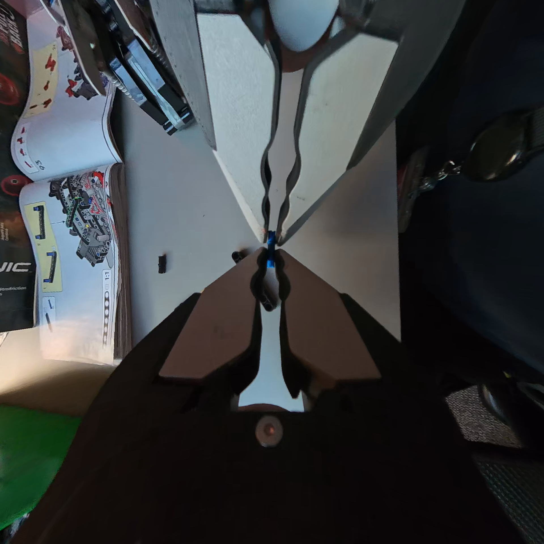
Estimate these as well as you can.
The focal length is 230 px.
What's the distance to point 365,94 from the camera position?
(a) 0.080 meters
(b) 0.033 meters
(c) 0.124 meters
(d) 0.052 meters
(a) 0.080 meters
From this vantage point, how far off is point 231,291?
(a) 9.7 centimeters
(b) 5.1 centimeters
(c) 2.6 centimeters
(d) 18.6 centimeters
(a) 9.7 centimeters
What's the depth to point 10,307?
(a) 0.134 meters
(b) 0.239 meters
(b) 0.239 meters
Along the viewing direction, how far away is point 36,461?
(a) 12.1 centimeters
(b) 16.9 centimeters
(b) 16.9 centimeters
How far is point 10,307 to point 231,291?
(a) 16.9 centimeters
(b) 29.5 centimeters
(b) 29.5 centimeters
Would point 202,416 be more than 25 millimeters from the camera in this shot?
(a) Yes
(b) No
(a) Yes
